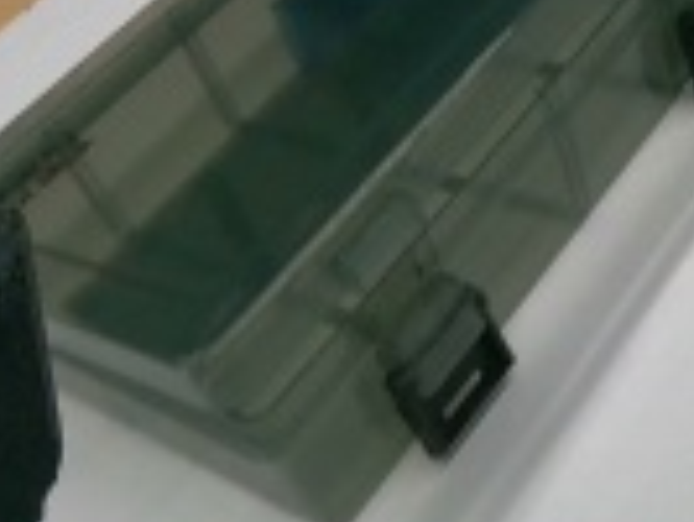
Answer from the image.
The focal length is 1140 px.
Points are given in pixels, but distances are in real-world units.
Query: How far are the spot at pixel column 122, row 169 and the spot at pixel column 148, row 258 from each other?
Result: ~0.026 meters
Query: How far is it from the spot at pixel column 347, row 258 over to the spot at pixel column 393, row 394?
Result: ~0.030 meters
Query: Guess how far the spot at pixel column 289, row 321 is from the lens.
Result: ~0.204 meters
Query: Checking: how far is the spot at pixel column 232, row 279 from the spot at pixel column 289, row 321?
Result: ~0.077 meters
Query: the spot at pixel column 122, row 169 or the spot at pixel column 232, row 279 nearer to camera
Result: the spot at pixel column 232, row 279
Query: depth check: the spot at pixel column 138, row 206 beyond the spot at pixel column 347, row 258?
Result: yep
